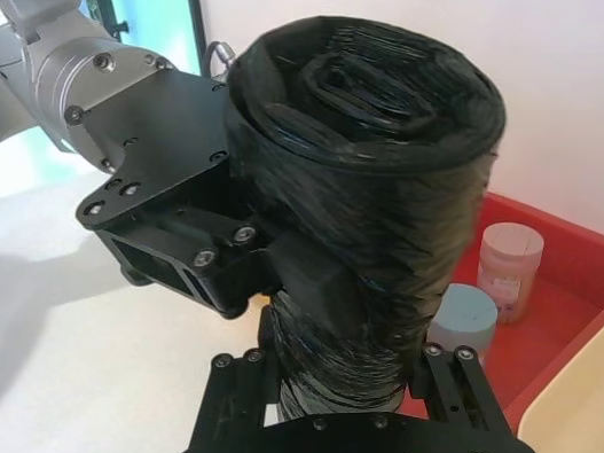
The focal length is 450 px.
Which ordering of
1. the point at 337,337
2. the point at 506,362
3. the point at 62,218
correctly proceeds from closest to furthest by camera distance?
1. the point at 337,337
2. the point at 506,362
3. the point at 62,218

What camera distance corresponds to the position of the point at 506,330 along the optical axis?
395 millimetres

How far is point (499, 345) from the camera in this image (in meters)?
0.383

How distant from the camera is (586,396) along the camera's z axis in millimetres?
314

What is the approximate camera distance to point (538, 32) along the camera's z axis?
37.3 cm

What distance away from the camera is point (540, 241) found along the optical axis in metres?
0.370

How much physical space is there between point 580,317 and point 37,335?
51.8 centimetres

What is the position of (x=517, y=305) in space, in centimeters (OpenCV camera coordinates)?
(18.9, 7.0, 38.7)

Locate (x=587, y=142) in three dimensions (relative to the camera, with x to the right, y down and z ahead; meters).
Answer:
(0.247, -0.072, 0.375)

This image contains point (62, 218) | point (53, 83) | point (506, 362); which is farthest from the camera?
point (62, 218)

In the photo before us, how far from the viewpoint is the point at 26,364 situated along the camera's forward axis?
0.427 meters

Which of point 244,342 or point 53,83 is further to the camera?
point 244,342

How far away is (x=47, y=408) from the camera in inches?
15.24

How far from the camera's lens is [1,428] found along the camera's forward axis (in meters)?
0.378

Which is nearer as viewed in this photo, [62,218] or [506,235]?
[506,235]

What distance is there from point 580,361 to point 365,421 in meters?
0.236

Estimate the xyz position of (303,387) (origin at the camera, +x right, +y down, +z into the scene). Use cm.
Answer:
(0.0, 5.0, 14.1)

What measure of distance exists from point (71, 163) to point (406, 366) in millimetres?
734

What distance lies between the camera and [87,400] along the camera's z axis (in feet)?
1.273

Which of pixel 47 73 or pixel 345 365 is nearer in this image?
pixel 345 365

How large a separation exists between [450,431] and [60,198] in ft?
2.198

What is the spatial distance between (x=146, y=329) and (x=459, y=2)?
43.8 cm

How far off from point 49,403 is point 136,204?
0.365m
